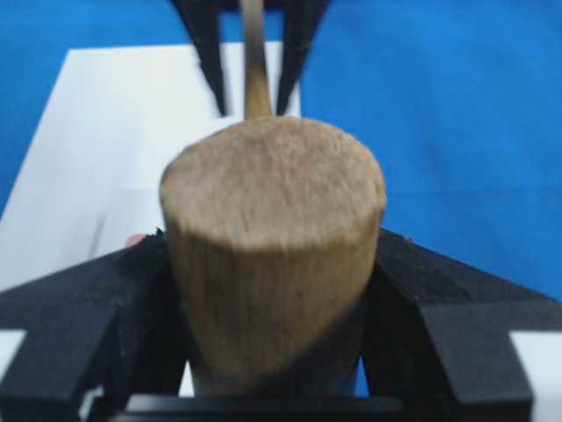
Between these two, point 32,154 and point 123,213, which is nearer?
point 123,213

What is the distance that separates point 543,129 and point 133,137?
1.126 ft

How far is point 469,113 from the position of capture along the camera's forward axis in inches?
19.60

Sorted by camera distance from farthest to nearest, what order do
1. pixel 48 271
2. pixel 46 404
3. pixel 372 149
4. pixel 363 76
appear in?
pixel 363 76, pixel 372 149, pixel 48 271, pixel 46 404

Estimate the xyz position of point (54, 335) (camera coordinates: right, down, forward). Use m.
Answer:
(-0.037, 0.020, 0.095)

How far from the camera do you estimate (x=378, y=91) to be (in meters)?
0.52

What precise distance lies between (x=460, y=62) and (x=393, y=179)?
0.16 meters

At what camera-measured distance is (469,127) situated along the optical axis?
0.49 meters

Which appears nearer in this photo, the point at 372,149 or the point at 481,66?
the point at 372,149

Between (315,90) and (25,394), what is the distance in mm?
463

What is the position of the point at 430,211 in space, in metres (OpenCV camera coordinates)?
(0.114, -0.001, 0.432)

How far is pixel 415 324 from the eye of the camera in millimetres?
104

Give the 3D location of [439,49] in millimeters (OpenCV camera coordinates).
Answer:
(155, -156, 555)

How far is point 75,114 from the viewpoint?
0.52 m

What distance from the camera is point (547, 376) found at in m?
0.09

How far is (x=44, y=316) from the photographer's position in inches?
3.81

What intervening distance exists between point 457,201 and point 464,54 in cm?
18.6

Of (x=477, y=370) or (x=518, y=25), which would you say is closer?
(x=477, y=370)

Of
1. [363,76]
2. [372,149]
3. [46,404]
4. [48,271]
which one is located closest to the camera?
[46,404]

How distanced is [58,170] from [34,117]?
0.08 m

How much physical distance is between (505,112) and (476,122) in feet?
0.09

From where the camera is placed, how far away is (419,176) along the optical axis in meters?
0.46

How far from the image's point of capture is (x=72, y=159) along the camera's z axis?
480mm
